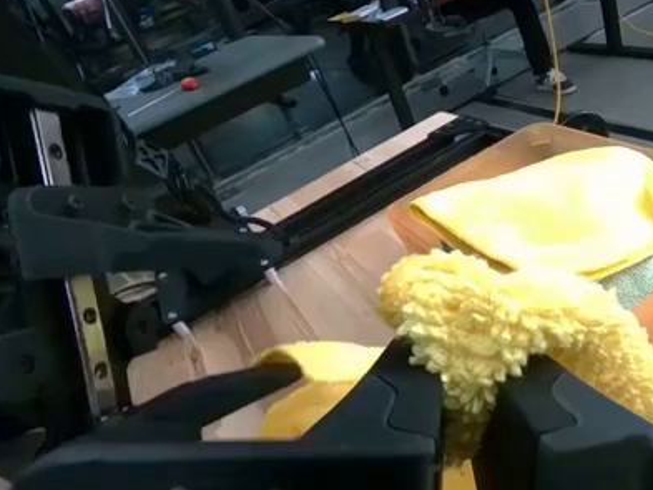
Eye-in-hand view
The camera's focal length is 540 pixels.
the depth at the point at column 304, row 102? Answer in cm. 347.0 centimeters.
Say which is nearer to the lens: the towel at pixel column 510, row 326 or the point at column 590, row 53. The towel at pixel column 510, row 326.
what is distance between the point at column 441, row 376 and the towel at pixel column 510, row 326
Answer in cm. 1.6 centimeters.
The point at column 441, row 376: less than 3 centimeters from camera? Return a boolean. False
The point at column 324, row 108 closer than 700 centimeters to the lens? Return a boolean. True
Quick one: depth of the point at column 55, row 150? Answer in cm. 19.3 centimeters.
